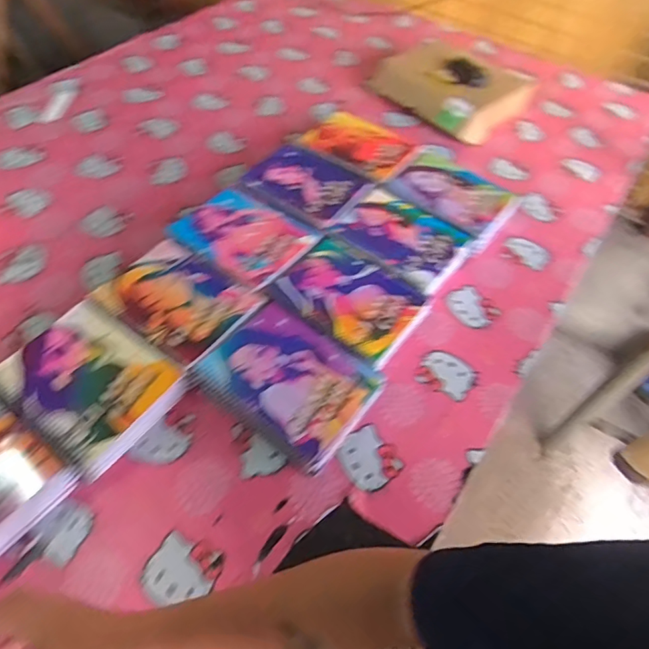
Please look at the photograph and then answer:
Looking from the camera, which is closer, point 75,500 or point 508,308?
point 75,500

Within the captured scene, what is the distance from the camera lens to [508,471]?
167.8 cm

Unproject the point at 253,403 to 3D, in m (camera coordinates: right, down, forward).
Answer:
(-0.089, 0.099, 0.618)

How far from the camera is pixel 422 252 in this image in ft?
2.671

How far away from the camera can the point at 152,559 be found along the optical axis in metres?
0.556

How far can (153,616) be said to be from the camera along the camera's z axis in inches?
15.55

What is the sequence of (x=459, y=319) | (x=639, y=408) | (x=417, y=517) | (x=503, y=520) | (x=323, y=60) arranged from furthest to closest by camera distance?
(x=639, y=408) > (x=503, y=520) > (x=323, y=60) > (x=459, y=319) > (x=417, y=517)

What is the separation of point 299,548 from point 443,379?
1.022 ft

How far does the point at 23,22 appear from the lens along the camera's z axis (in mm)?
2019

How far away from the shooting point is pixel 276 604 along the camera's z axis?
15.59 inches

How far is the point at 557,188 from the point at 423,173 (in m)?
0.342

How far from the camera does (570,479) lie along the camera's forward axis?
1683 mm

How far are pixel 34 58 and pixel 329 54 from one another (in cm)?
162.2

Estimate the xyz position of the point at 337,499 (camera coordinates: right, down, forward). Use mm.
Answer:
(16, 215, 609)

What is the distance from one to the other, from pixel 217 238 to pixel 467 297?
0.427 m

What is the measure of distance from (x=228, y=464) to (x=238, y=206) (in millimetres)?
443

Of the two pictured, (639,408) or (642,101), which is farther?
(639,408)

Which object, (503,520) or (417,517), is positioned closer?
(417,517)

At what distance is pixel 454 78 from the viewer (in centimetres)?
112.2

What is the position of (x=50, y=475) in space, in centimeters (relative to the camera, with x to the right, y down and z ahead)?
(-31.5, 17.3, 56.1)

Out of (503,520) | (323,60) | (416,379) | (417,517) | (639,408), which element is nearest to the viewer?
(417,517)

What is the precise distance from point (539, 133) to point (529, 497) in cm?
112.2

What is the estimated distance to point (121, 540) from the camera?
56.2 cm
